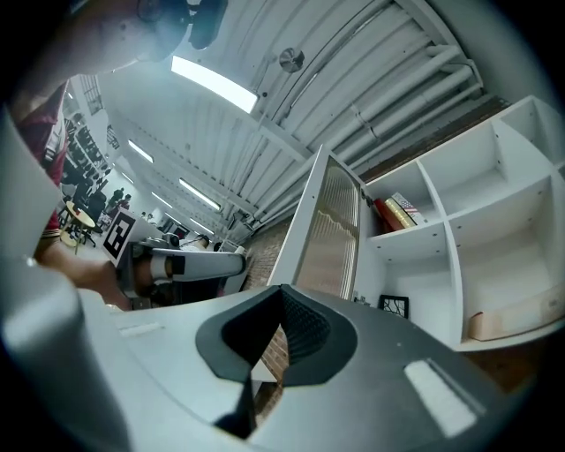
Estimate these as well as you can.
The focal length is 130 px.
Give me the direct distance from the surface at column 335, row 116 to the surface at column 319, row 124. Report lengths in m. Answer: 0.20
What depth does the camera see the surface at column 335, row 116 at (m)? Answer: 1.11
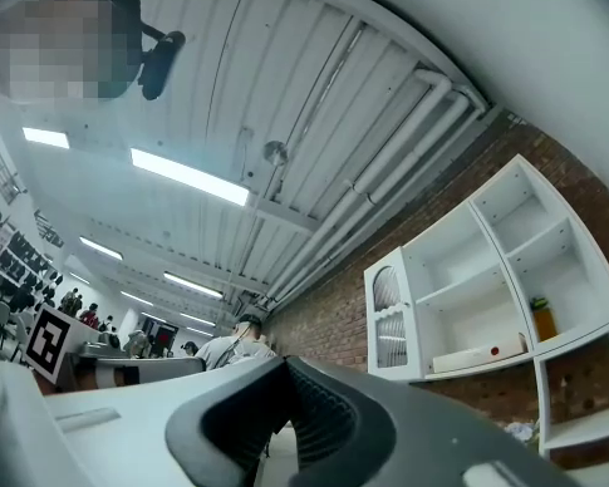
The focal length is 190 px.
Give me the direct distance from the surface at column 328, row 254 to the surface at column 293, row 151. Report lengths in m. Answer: 1.12
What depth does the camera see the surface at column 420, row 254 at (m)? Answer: 0.98
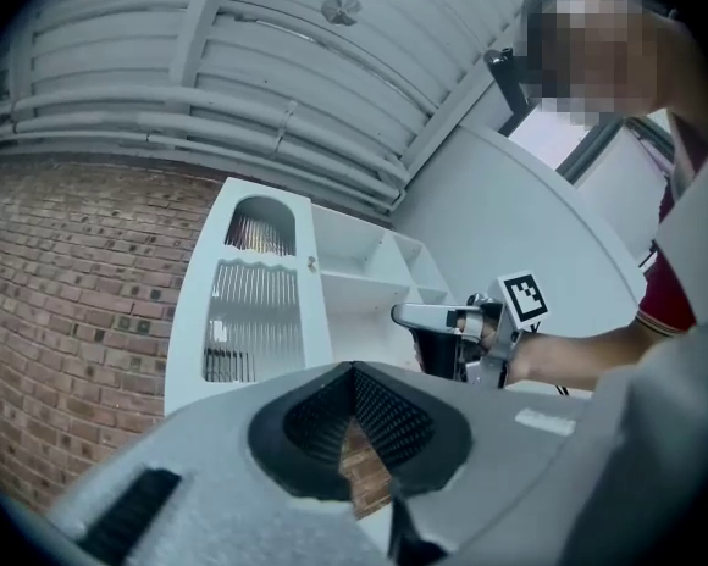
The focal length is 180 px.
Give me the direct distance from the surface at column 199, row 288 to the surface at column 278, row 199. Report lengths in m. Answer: 0.39
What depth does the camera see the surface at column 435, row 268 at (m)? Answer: 0.94
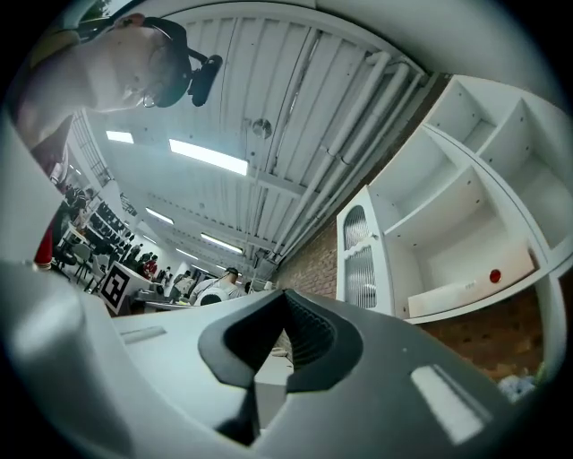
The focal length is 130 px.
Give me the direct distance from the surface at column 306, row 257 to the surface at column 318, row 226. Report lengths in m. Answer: 0.53
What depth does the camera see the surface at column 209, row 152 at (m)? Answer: 1.37
